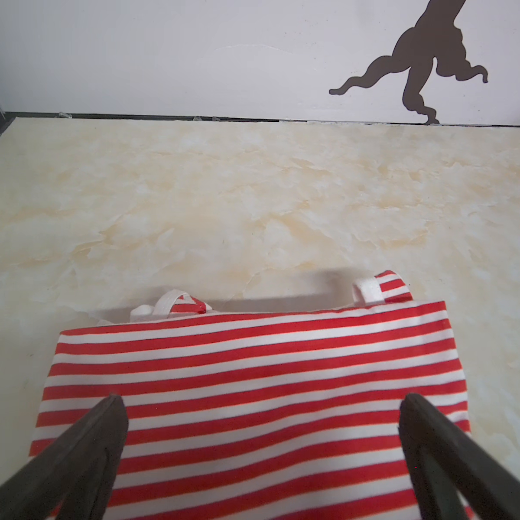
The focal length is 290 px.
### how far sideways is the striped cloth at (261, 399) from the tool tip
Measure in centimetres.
0.4 right

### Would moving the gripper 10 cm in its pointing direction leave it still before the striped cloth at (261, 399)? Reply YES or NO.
NO

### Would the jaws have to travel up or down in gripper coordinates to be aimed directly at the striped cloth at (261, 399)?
down

